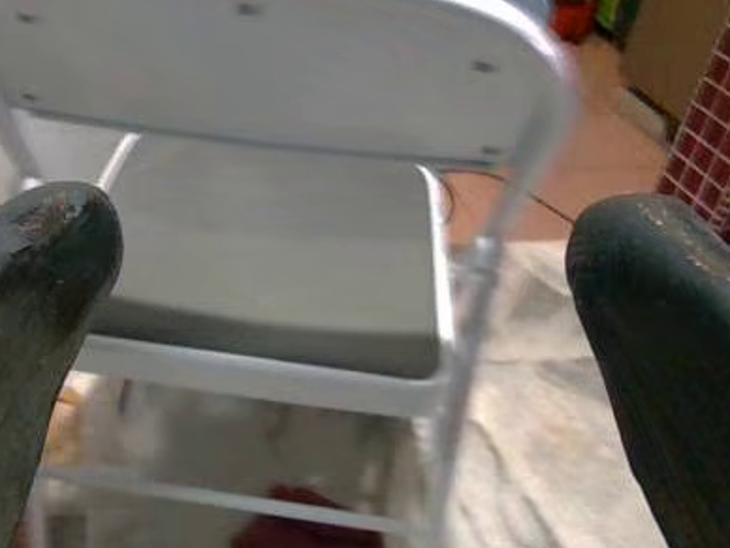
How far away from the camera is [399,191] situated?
852mm

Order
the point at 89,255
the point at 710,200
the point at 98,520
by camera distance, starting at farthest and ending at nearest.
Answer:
the point at 710,200
the point at 98,520
the point at 89,255

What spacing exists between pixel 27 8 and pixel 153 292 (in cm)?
30.3

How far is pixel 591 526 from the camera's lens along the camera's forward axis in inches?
39.69

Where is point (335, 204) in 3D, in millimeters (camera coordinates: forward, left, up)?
(819, 33, 76)

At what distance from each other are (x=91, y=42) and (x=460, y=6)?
0.231m

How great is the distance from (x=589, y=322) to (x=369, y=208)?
718 millimetres

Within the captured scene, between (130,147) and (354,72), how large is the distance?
1.513ft

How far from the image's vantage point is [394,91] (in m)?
0.494

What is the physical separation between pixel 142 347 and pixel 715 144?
1.057m

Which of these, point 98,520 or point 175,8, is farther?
point 98,520

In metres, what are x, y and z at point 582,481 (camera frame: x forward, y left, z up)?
(1.057, -0.277, -0.265)

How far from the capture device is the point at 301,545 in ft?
3.033

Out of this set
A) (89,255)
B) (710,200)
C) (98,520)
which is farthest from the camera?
(710,200)

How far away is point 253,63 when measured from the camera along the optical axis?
47.4 cm

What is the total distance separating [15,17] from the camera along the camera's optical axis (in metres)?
0.437

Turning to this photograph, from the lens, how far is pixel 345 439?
1.047 m

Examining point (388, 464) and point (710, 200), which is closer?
point (388, 464)

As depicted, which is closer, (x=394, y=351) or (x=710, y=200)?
(x=394, y=351)

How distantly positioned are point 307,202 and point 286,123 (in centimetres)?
28.1

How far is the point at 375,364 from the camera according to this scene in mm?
661

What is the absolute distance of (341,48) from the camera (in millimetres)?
457

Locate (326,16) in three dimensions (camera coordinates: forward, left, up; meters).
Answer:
(0.431, 0.022, 0.150)
